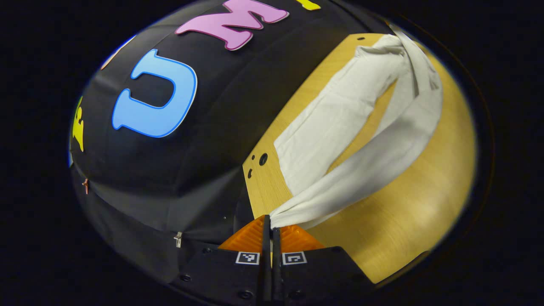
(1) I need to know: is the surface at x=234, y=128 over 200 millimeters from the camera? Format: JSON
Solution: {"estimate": true}
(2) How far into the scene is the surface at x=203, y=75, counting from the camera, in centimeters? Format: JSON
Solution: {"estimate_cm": 31.9}
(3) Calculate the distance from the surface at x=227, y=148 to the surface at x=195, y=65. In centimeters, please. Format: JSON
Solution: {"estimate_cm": 40.8}
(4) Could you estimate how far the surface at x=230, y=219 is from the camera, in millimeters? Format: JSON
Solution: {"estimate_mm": 627}
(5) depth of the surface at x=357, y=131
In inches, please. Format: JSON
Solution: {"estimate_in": 9.7}
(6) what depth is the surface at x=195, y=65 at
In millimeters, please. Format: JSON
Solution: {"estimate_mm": 281}
